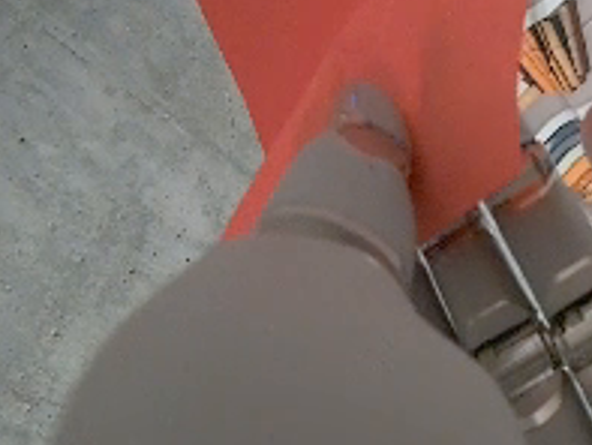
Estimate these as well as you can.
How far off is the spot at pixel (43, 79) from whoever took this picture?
92.4 cm

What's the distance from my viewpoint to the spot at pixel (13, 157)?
89.0 cm

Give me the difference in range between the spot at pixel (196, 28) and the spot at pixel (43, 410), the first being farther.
18.3 cm

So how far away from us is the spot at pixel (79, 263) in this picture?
89.0 cm

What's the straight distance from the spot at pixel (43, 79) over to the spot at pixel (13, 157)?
9.2 cm

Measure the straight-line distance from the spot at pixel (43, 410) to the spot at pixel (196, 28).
47.9 cm

